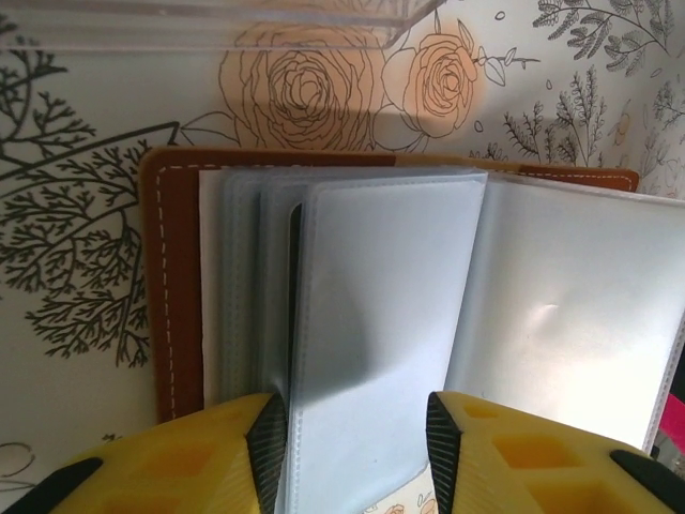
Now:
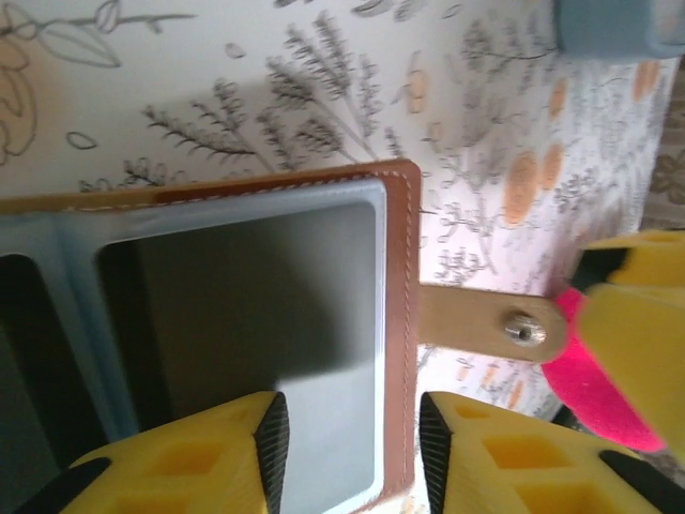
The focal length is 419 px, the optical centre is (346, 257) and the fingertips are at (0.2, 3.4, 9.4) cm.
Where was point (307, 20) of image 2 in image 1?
[584, 70]
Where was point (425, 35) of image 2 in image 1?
[637, 88]
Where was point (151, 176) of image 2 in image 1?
[495, 155]
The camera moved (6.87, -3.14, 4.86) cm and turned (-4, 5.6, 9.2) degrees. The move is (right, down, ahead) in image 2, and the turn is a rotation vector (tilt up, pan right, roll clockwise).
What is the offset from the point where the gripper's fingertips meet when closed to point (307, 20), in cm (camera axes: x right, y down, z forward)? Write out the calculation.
In image 1: (584, 70)
Lens distortion: small
With the camera's turn undone = (584, 70) rotated by (4, -5.6, -9.2) degrees = (506, 11)
Parallax in x = 506 - 307 = 199 px
Pixels from centre = 506 - 346 = 160 px
Depth = (focal length * move right - pixels from centre * move ahead) / parallax = (419 * 6.87 - 160 * 4.86) / 199 = (2878.53 - 777.6) / 199 = 2100.93 / 199 = 10.6 cm
Right of the camera = (x - centre x) * depth / focal length = (307 - 346) * 10.6 / 419 = -1.0 cm
Down from the camera = (y - centre y) * depth / focal length = (20 - 257) * 10.6 / 419 = -6.0 cm
Offset = (right, down, depth) - fingertips = (-1.0, -6.0, 10.6) - (0.2, 3.4, 9.4) = (-1.2, -9.4, 1.2) cm
If I closed now, would that point be between the fingertips? no
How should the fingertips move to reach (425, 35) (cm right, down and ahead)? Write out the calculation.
In image 1: (637, 88)
Lens distortion: small
With the camera's turn undone = (637, 88) rotated by (4, -5.6, -9.2) degrees = (557, 23)
Parallax in x = 557 - 425 = 132 px
Pixels from centre = 557 - 346 = 211 px
Depth = (focal length * move right - pixels from centre * move ahead) / parallax = (419 * 6.87 - 211 * 4.86) / 132 = (2878.53 - 1025.46) / 132 = 1853.07 / 132 = 14.0 cm
Right of the camera = (x - centre x) * depth / focal length = (425 - 346) * 14.0 / 419 = 2.6 cm
Down from the camera = (y - centre y) * depth / focal length = (35 - 257) * 14.0 / 419 = -7.4 cm
Offset = (right, down, depth) - fingertips = (2.6, -7.4, 14.0) - (0.2, 3.4, 9.4) = (2.4, -10.8, 4.6) cm
If I closed now, would that point be between the fingertips? no
